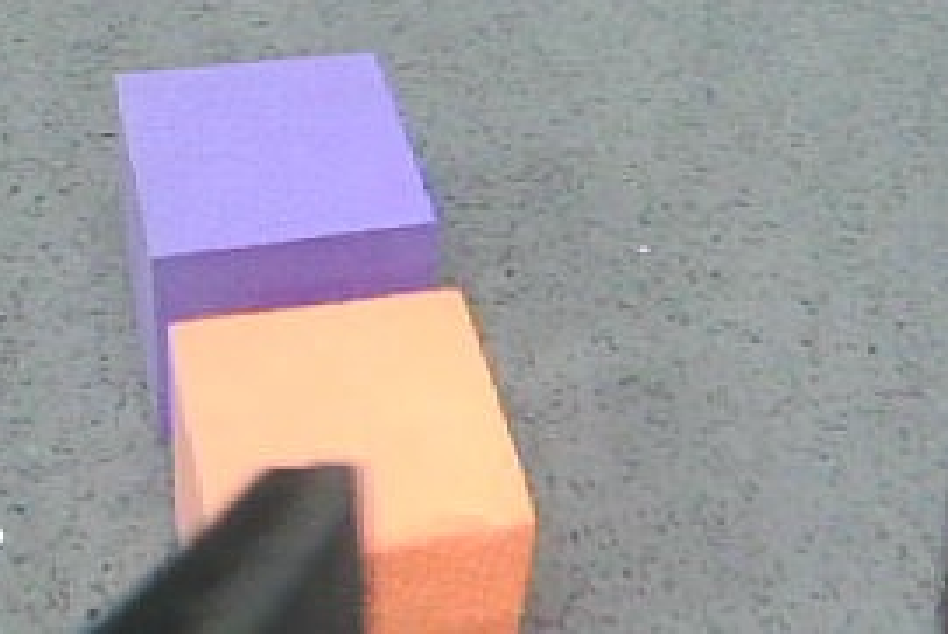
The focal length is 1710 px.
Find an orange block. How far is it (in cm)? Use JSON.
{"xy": [376, 387], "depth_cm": 33.4}
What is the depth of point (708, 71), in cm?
52.5
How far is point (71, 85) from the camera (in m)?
0.48
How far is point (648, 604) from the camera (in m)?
0.38
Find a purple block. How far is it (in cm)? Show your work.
Pixel: (274, 190)
Edge pixels: (132, 252), (435, 224)
Span in the image = √((435 − 132)² + (252 − 224)²) = 304 px
True span ≈ 6.3 cm
Depth = focal length × true span ÷ span in the image = 1710 × 6.3 ÷ 304 = 35.4 cm
